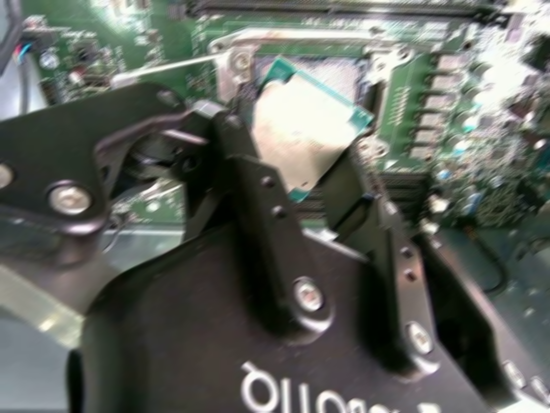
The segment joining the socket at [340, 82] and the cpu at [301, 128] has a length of 5.4 centimeters.
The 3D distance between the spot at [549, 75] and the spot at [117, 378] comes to 23.7 centimeters.
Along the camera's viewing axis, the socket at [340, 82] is 18.1 centimeters out.
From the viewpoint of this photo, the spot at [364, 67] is 17.6 centimeters away.
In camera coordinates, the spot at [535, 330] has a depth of 18.5 centimeters.
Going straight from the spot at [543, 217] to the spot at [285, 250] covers 22.1 centimeters.
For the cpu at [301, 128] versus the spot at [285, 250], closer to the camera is the spot at [285, 250].
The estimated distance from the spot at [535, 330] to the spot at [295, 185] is 15.6 centimeters.
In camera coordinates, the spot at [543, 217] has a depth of 21.6 centimeters.
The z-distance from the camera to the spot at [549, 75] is 18.2 centimeters.
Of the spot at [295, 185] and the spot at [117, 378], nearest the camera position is the spot at [117, 378].
